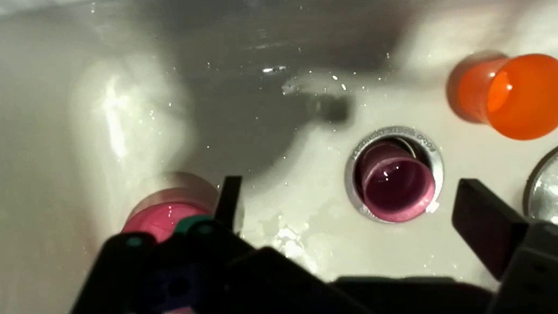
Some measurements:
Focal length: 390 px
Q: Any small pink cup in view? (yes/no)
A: Yes.
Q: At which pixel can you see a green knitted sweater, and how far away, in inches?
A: I don't see a green knitted sweater.
